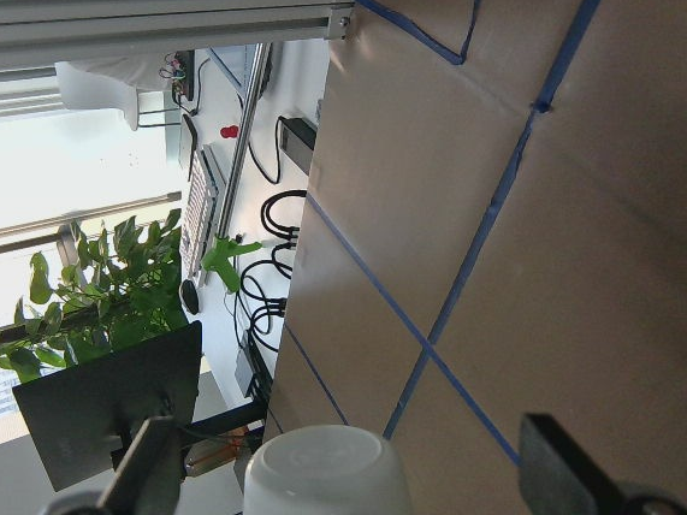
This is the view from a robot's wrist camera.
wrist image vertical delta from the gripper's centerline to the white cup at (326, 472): down by 30mm
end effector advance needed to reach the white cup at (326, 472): 29mm
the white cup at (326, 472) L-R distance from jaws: left by 4mm
